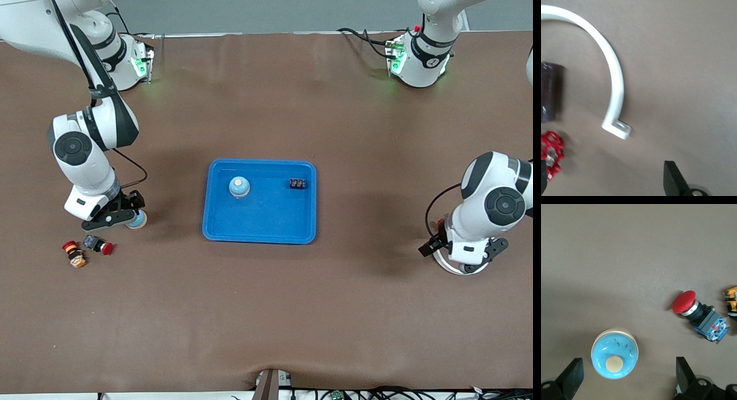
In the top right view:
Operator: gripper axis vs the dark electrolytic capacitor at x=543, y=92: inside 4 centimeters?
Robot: no
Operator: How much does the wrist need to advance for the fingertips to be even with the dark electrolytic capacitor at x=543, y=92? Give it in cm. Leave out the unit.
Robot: 4.4
